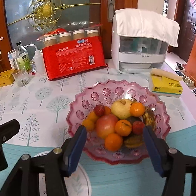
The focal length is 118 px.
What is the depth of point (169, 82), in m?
0.44
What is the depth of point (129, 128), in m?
0.26
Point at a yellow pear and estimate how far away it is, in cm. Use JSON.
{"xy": [121, 109], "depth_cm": 32.8}
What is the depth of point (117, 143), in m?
0.25
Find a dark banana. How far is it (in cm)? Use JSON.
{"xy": [148, 116], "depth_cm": 30.6}
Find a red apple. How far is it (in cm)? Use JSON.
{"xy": [106, 125], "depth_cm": 28.2}
